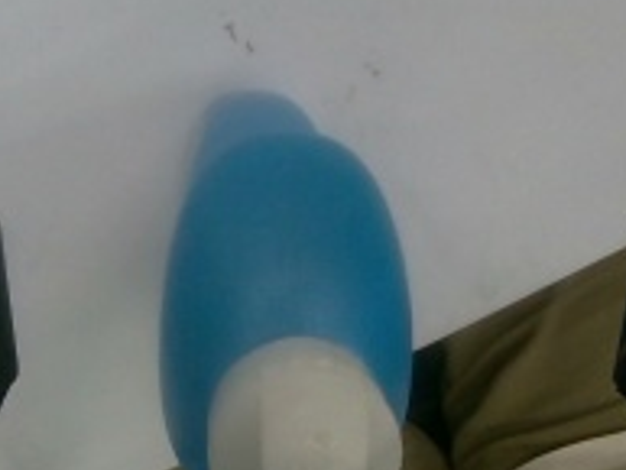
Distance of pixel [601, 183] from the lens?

About 320 millimetres.

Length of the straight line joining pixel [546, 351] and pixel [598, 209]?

About 145 millimetres.

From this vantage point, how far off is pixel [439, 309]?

About 324 millimetres.

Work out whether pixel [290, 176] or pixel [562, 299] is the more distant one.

Pixel [562, 299].

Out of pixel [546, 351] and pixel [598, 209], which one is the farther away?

Pixel [546, 351].

